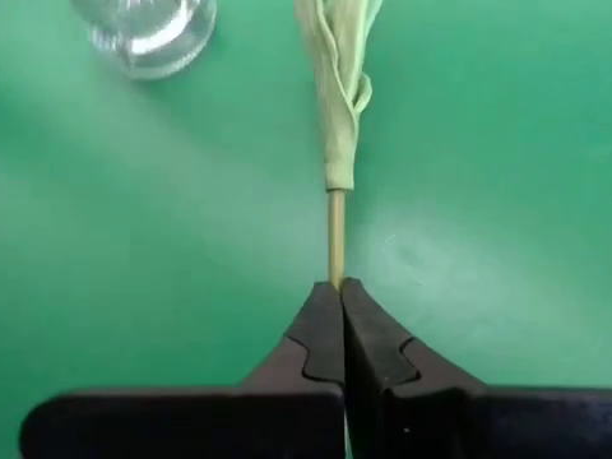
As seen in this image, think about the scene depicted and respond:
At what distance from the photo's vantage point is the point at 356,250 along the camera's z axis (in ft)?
0.534

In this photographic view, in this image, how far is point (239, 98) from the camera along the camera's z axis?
197mm

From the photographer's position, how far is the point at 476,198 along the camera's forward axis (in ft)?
0.530

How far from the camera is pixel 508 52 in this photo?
0.590 feet

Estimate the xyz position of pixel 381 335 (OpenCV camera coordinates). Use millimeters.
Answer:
(14, 19, 74)

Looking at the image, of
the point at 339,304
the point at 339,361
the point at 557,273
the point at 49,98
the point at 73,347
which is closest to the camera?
the point at 339,361

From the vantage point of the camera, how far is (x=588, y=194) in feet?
0.508

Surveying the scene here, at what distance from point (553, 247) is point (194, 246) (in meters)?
0.140

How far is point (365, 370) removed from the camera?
7.2 cm

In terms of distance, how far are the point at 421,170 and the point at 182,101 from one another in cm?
11.9

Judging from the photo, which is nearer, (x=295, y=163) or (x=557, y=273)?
(x=557, y=273)

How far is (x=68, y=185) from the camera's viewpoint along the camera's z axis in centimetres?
19.8

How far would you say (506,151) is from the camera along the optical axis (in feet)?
0.544

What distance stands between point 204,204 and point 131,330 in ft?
0.200

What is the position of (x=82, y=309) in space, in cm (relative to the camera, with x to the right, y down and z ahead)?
(-9.7, 3.5, 17.6)

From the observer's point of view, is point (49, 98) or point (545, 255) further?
point (49, 98)

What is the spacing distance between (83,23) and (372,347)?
25.6 cm
